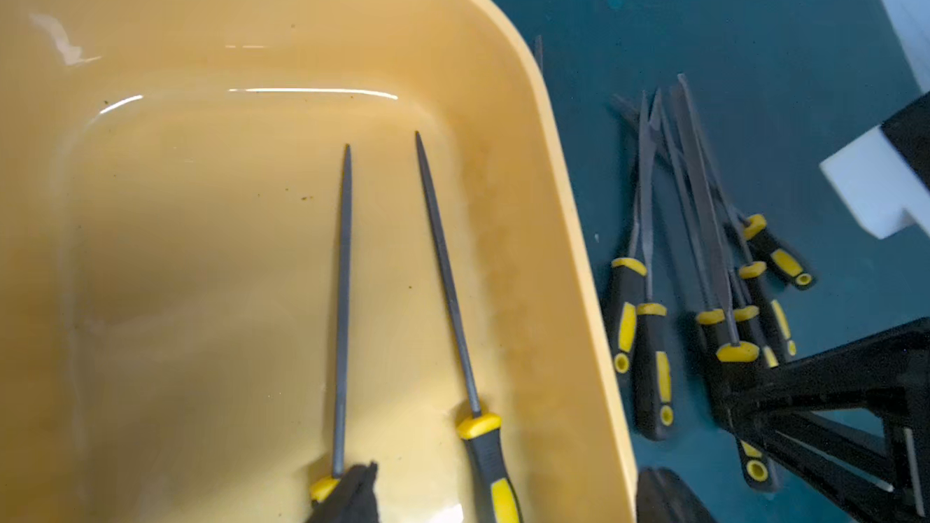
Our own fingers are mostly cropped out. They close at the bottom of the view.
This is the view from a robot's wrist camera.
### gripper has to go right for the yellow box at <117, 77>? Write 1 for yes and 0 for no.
0

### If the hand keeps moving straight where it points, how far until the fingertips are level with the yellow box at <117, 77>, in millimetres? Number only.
97

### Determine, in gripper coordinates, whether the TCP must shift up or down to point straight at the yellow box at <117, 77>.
up

